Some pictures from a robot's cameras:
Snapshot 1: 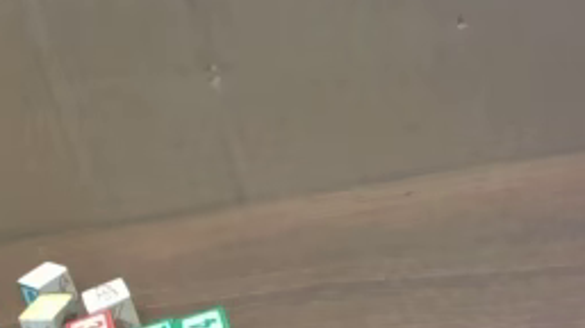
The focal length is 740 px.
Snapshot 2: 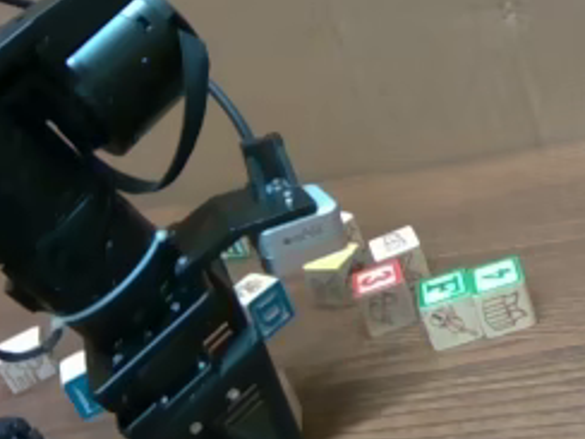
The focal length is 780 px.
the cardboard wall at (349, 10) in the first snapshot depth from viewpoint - 0.59 m
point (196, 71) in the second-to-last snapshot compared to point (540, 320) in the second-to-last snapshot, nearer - point (540, 320) in the second-to-last snapshot
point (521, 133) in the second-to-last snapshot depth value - 0.61 m
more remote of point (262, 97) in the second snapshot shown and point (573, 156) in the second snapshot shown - point (262, 97) in the second snapshot shown
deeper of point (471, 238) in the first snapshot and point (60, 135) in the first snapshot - point (60, 135) in the first snapshot
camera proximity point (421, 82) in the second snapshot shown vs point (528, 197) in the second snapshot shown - point (528, 197) in the second snapshot shown
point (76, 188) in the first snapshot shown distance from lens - 0.68 m
